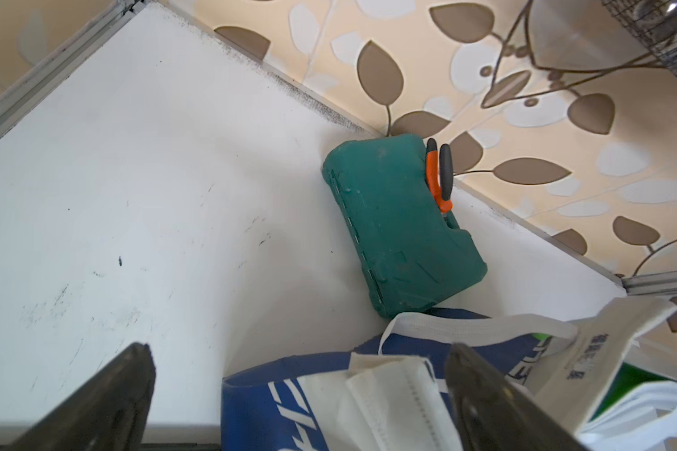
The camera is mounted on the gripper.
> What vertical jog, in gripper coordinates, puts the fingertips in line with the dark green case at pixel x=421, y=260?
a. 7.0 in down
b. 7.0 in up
a. 7.0 in down
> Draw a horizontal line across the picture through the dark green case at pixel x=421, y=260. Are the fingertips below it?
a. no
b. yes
b. yes
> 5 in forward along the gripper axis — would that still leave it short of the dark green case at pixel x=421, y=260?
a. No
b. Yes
b. Yes
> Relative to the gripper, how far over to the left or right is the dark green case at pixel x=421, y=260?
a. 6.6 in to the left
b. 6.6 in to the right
b. 6.6 in to the right
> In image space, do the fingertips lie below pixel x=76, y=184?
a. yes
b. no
a. yes
